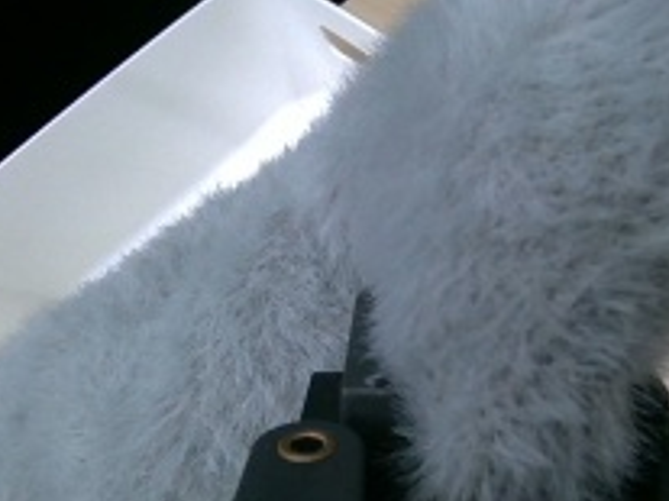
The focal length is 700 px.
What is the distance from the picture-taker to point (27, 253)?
45.8cm

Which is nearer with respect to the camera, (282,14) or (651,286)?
(651,286)

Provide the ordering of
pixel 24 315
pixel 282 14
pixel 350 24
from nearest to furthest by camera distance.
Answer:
pixel 350 24, pixel 282 14, pixel 24 315

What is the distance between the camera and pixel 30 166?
1.437ft

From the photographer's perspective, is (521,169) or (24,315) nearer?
(521,169)

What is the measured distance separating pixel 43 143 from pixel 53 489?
329mm

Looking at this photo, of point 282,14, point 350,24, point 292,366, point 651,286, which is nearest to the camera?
point 651,286

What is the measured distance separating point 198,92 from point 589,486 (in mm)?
423

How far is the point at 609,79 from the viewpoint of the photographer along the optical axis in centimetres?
7.6

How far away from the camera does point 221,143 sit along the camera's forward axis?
483 millimetres

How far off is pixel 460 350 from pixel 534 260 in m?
0.013

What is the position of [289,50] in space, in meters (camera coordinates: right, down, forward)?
(-0.027, -0.127, 0.458)

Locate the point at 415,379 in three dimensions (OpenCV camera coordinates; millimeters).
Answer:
(10, 15, 82)

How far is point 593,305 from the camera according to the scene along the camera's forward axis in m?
0.073

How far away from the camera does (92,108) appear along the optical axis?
1.442 feet

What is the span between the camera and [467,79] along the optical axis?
0.090 meters

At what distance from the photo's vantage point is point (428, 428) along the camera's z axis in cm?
7.9

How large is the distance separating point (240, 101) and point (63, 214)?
0.133 m

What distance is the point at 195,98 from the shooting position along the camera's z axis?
1.511 ft

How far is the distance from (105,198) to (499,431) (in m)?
0.428

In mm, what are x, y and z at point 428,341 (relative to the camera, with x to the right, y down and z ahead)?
(11, 11, 83)

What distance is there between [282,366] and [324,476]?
58mm

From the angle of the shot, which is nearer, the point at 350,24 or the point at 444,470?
the point at 444,470
